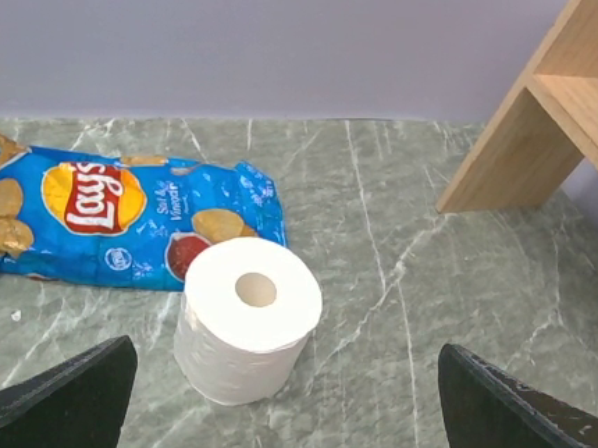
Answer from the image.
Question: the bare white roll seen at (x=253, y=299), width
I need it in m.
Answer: 0.101 m

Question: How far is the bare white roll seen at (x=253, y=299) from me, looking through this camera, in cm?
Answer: 45.6 cm

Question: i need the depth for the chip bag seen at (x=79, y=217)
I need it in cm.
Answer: 51.4 cm

